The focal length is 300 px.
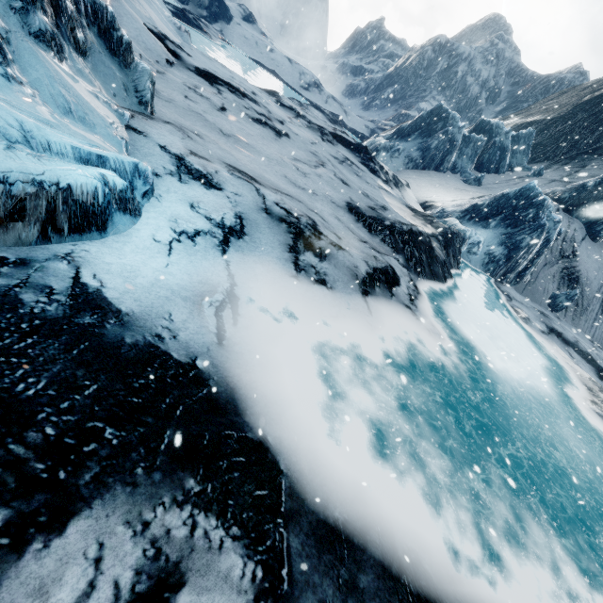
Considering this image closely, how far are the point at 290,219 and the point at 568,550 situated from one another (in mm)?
8424

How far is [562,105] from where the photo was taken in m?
36.8

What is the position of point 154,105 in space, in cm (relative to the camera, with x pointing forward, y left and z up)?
(783, 383, 508)

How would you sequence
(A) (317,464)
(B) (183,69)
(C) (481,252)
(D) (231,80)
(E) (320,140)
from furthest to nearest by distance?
(C) (481,252) > (E) (320,140) > (D) (231,80) > (B) (183,69) > (A) (317,464)

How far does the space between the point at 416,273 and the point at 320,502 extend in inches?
366

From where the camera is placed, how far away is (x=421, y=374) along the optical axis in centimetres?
675

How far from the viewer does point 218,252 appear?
5.33 m

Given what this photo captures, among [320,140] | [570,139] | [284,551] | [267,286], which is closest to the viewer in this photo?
[284,551]

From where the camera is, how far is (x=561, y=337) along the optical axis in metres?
16.7

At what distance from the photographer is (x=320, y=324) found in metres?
5.78

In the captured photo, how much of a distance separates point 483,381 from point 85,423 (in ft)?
30.3

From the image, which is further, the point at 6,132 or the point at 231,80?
the point at 231,80

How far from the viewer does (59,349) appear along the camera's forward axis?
250 cm

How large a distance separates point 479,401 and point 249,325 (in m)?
6.26

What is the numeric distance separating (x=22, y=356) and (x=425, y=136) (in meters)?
36.5

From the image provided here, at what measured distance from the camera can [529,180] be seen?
32.5 meters

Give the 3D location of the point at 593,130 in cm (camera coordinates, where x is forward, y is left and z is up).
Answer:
(3412, -3301, 1936)

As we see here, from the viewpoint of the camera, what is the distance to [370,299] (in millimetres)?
7523

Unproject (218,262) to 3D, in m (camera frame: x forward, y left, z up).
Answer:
(5.18, 1.43, 0.67)

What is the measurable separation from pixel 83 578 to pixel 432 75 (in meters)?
84.0

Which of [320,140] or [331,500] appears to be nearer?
[331,500]

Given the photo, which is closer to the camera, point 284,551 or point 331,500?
point 284,551

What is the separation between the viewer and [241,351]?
4.17 meters
